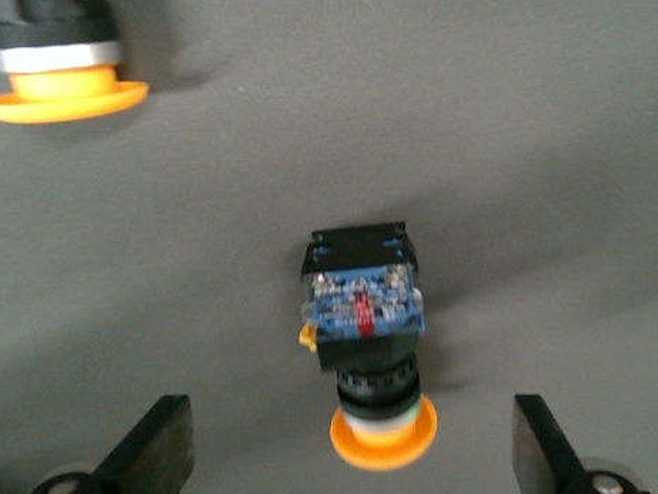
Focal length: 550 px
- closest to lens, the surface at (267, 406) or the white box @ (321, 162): No white box visible.
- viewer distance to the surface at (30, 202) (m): 0.18
